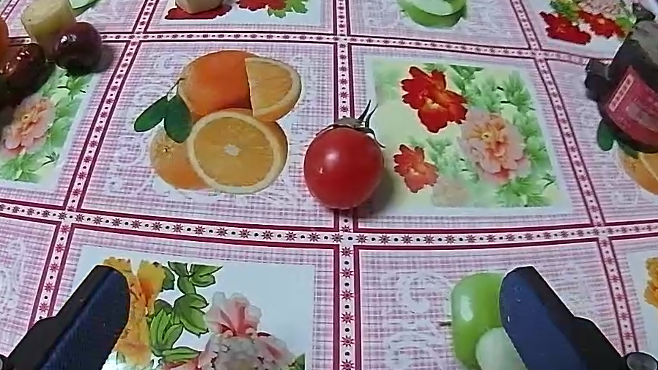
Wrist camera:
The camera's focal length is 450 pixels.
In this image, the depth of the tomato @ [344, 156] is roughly one hundred seventy-five millimetres.
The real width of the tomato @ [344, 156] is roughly thirty-two millimetres.
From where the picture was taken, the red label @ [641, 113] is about one hundred ninety-eight millimetres away.
